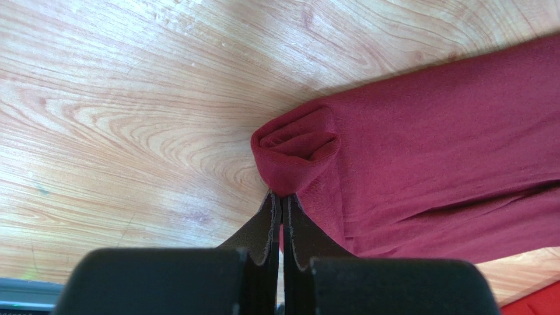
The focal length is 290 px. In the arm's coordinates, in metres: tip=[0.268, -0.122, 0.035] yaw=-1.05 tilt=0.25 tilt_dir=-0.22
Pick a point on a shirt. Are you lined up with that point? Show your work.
Shirt: at (295, 154)
Spot straight below the gripper: (275, 162)
Gap right in the image ≈ 0.010 m
Gap up in the image ≈ 0.015 m
Image right, in the arm's axes = (cos(yaw), sin(yaw)) = (cos(-1.05), sin(-1.05)) = (0.498, -0.867)
Image up, in the arm's axes = (-sin(yaw), cos(yaw)) = (0.867, 0.498)
Move = gap right × image right + gap up × image up = 0.010 × (0.498, -0.867) + 0.015 × (0.867, 0.498) = (0.018, -0.001) m
New position = tip + move = (0.268, -0.122) + (0.018, -0.001) = (0.286, -0.123) m
Distance to move = √(0.018² + (-0.001)²) = 0.018 m
Lined up (within 0.02 m)? 0.018 < 0.02, so yes
